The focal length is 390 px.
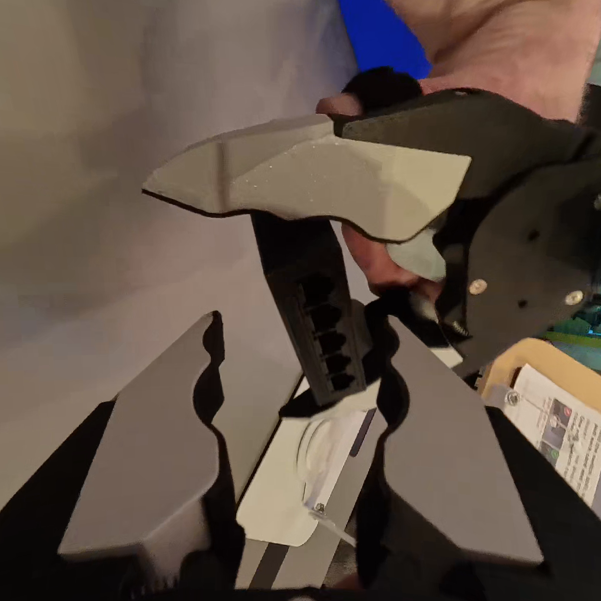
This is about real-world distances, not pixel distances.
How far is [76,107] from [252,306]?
164 millimetres

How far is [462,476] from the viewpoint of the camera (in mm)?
70

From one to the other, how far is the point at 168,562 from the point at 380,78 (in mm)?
142

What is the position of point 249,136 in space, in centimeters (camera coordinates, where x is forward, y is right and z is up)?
(11.0, -1.3, 4.2)

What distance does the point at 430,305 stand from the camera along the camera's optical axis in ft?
0.583

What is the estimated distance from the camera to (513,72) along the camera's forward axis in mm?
146

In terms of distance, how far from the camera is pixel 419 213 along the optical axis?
0.124 m

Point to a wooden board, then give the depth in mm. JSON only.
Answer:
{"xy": [549, 360], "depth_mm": 351}

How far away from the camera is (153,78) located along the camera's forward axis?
233 millimetres

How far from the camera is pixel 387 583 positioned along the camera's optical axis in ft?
0.168

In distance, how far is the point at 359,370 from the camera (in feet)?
0.523

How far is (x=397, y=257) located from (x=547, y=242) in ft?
0.182

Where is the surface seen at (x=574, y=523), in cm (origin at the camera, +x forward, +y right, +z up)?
(6.1, 4.7, -3.8)

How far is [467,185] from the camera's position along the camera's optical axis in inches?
4.78
